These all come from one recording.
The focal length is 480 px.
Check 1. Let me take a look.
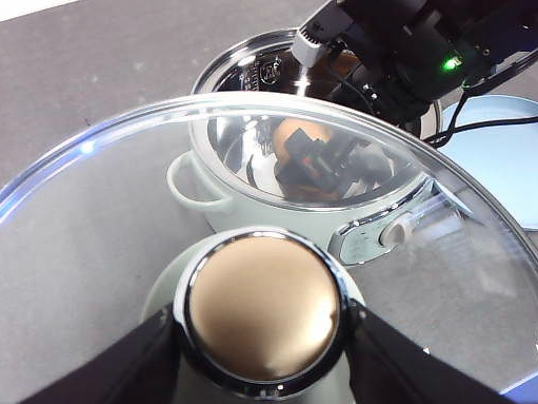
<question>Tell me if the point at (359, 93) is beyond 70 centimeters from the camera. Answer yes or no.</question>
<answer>No.</answer>
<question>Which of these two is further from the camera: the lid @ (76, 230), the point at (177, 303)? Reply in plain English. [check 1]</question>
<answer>My answer is the lid @ (76, 230).</answer>
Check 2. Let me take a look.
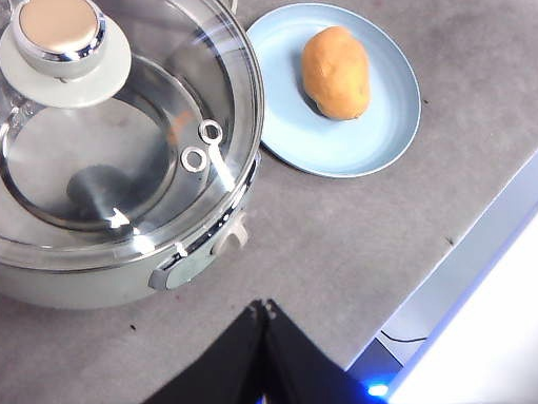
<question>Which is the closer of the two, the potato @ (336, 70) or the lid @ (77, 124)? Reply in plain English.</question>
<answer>That would be the lid.</answer>
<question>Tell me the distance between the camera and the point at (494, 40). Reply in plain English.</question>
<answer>60.4 centimeters or so.</answer>
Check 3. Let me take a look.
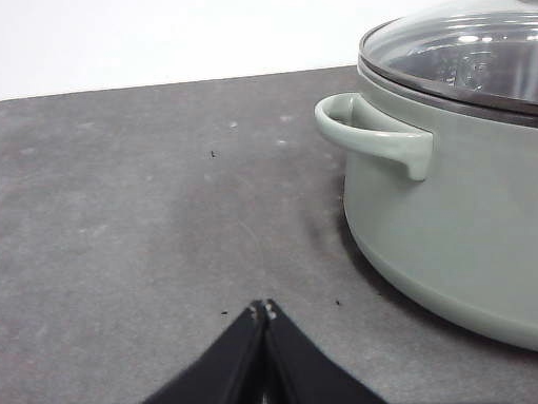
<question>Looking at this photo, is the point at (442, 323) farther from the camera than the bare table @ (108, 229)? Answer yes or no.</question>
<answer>No.</answer>
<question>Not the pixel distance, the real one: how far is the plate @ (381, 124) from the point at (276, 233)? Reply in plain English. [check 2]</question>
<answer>Close to 17.3 centimeters.</answer>
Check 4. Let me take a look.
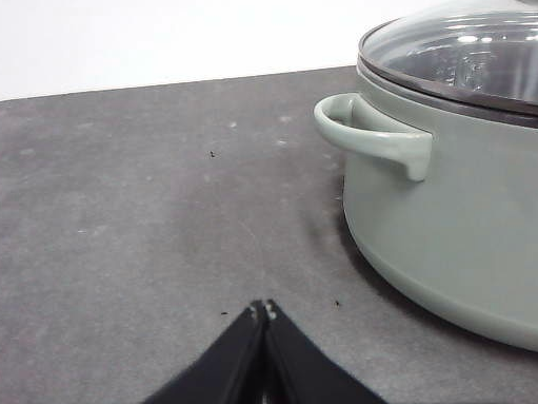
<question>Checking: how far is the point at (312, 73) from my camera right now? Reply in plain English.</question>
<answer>Estimated at 74.5 centimeters.</answer>
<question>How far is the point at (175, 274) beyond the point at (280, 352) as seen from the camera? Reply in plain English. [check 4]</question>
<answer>The point at (175, 274) is farther by 23.9 centimeters.</answer>
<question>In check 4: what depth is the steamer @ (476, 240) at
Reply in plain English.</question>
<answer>Its depth is about 22.4 centimeters.</answer>
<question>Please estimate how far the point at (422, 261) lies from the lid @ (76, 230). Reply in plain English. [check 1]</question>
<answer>The distance is about 37.3 centimeters.</answer>
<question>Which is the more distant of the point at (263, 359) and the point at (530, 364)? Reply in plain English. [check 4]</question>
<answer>The point at (530, 364) is further away.</answer>
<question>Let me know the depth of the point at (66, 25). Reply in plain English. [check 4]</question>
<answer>68.8 centimeters or so.</answer>
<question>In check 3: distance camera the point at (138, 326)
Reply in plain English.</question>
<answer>That's 29.5 centimeters.</answer>
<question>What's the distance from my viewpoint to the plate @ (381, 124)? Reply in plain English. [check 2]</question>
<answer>51.5 centimeters, roughly.</answer>
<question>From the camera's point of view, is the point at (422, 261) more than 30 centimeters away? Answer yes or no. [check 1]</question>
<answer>Yes.</answer>
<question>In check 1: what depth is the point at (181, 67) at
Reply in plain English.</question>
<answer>Looks like 68.8 centimeters.</answer>
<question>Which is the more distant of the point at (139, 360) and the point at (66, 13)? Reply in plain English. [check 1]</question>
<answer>I think the point at (66, 13).</answer>
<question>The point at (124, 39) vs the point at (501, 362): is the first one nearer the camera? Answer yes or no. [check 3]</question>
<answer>No.</answer>
